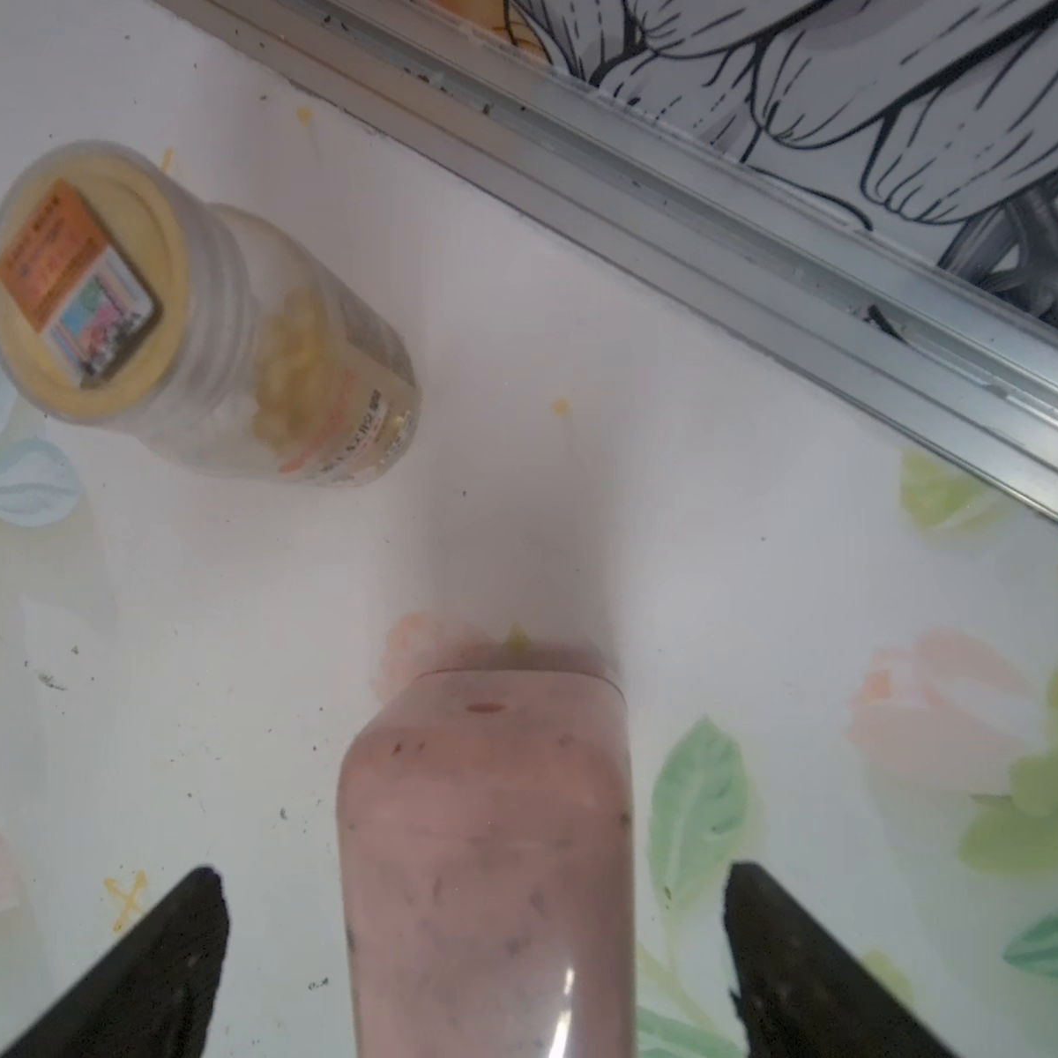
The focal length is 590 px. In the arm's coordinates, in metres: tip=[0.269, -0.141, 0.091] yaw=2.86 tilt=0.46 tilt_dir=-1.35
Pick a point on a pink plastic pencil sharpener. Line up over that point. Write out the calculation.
Pink plastic pencil sharpener: pixel (485, 825)
Where the gripper would land: (482, 874)
Offset right in the picture ~ 0.000 m
Offset up in the picture ~ 0.008 m
Picture right, in the arm's axes = (cos(yaw), sin(yaw)) = (cos(2.86), sin(2.86)) = (-0.961, 0.278)
Picture up, in the arm's axes = (-sin(yaw), cos(yaw)) = (-0.278, -0.961)
Move = offset right * picture right + offset up * picture up = 0.000 * (-0.961, 0.278) + 0.008 * (-0.278, -0.961) = (-0.002, -0.008) m
New position = tip + move = (0.269, -0.141) + (-0.002, -0.008) = (0.267, -0.149) m
Distance to move = sqrt((-0.002)**2 + (-0.008)**2) = 0.008 m
Lined up to begin with (within 0.02 m)? 0.008 < 0.02, so yes
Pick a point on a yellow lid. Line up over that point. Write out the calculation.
Yellow lid: pixel (191, 320)
Where the gripper would land: (482, 874)
Offset right in the picture ~ -0.044 m
Offset up in the picture ~ 0.084 m
Picture right, in the arm's axes = (cos(yaw), sin(yaw)) = (cos(2.86), sin(2.86)) = (-0.961, 0.278)
Picture up, in the arm's axes = (-sin(yaw), cos(yaw)) = (-0.278, -0.961)
Move = offset right * picture right + offset up * picture up = -0.044 * (-0.961, 0.278) + 0.084 * (-0.278, -0.961) = (0.019, -0.093) m
New position = tip + move = (0.269, -0.141) + (0.019, -0.093) = (0.288, -0.234) m
Distance to move = sqrt(0.019**2 + (-0.093)**2) = 0.095 m
Lined up to begin with (within 0.02 m)? 0.095 >= 0.02, so no
